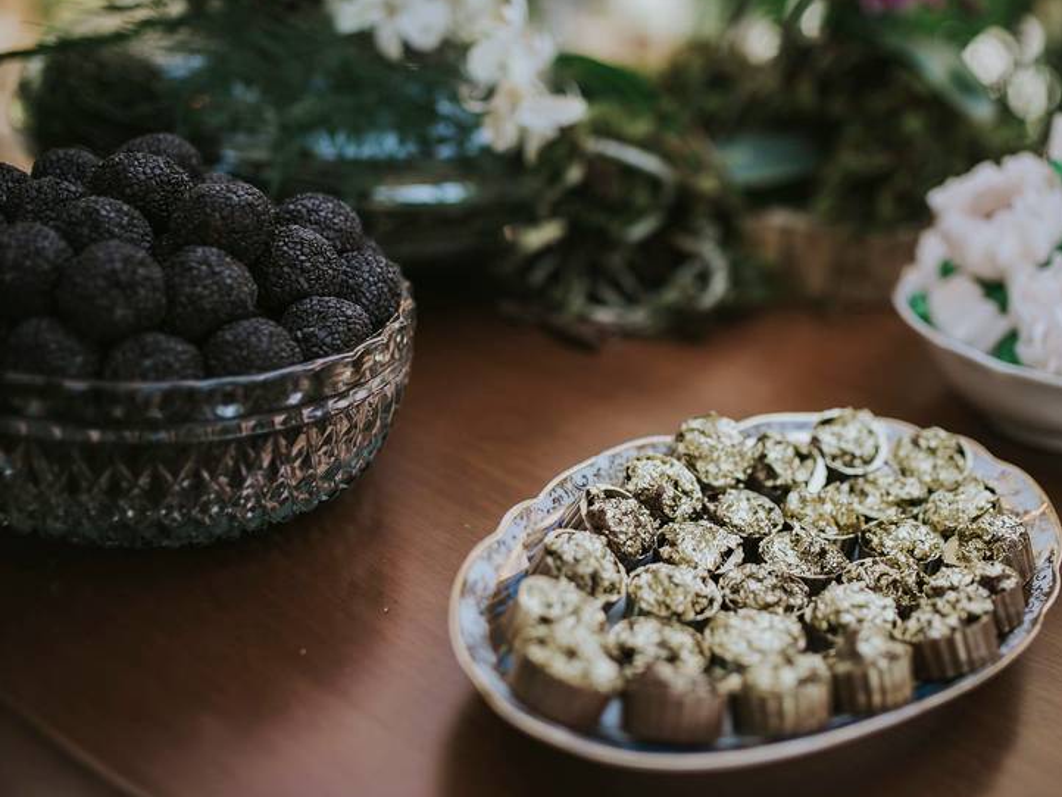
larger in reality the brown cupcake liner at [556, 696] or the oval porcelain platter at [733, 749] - the oval porcelain platter
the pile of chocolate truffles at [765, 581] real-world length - 20.6 cm
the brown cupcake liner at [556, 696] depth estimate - 49.1 cm
